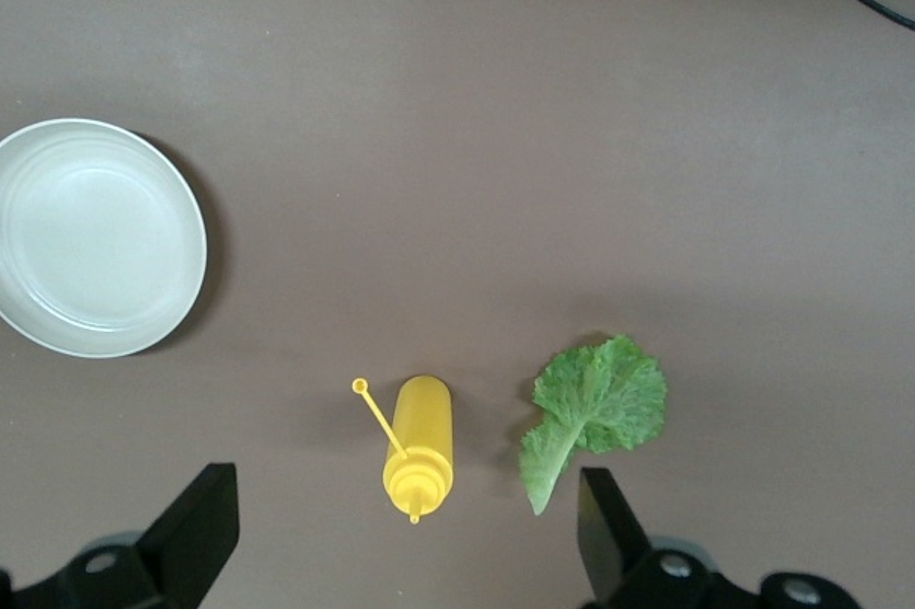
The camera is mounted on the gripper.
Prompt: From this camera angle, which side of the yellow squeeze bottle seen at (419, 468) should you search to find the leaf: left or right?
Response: right

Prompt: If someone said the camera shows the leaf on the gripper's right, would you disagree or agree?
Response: agree

